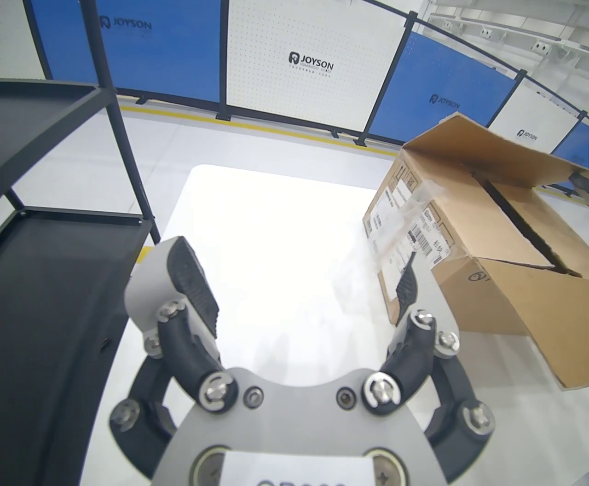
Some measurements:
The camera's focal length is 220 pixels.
In camera coordinates, pixel (x=313, y=149) has a depth of 6.9 ft.
The actual distance between pixel (x=152, y=40) and pixel (x=312, y=126) is close to 5.0 ft.
The z-distance from the camera to pixel (x=478, y=85) is 6.8 ft.
